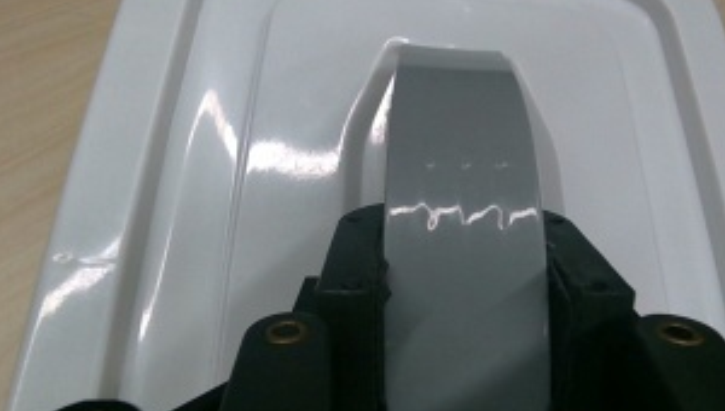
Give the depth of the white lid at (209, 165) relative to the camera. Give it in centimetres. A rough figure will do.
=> approx. 11 cm
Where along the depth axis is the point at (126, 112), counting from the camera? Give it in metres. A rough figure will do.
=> approx. 0.11 m
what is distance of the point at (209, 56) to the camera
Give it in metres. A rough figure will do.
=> approx. 0.13 m
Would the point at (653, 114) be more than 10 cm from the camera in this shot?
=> yes
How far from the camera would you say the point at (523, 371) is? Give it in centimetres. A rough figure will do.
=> approx. 8 cm
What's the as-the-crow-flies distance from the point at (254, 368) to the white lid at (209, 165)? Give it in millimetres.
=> approx. 61 mm
